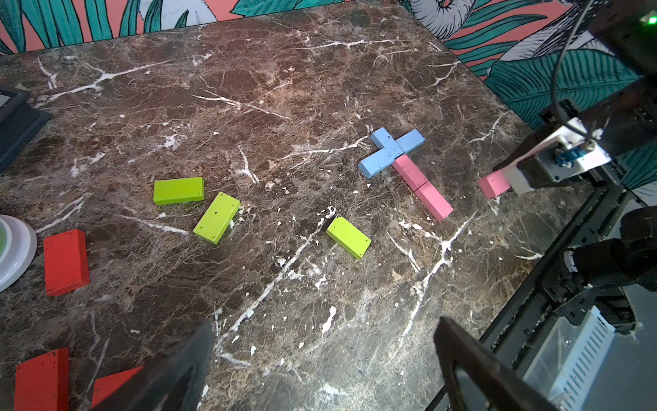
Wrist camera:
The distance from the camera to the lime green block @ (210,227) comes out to 30cm.
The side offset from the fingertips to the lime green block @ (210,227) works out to 14cm to the left.
